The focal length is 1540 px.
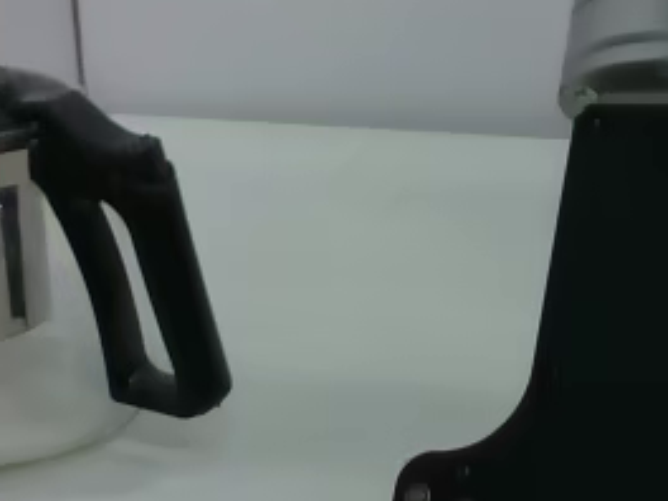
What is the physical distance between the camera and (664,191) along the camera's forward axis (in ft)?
0.91

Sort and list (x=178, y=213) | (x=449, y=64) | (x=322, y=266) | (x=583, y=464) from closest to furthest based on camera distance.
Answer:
1. (x=583, y=464)
2. (x=178, y=213)
3. (x=322, y=266)
4. (x=449, y=64)

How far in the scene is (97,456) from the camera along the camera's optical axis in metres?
0.51

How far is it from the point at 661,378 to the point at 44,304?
0.944 feet

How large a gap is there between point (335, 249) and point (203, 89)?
23.4cm

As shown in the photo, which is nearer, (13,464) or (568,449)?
(568,449)

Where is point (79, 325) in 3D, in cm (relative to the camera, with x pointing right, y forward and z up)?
(-8.7, 52.7, -2.6)

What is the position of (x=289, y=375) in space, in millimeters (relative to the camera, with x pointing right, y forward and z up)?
(-16, 567, -46)

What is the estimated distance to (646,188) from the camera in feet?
0.91

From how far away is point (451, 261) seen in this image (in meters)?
0.68

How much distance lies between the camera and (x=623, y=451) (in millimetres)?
270

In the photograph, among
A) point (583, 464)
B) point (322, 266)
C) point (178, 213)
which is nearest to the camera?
point (583, 464)

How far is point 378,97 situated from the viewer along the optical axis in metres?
0.88

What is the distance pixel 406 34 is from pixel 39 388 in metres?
0.41

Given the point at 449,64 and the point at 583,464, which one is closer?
the point at 583,464

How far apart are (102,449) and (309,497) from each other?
78 millimetres

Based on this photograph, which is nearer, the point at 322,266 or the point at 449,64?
the point at 322,266

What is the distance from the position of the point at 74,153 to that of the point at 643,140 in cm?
23.1

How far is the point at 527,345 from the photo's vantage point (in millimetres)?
592

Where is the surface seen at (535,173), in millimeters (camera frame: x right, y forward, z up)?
(103, 795, 39)

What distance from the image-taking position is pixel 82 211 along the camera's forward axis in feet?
1.57

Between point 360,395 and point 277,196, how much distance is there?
9.17 inches

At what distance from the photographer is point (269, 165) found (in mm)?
817
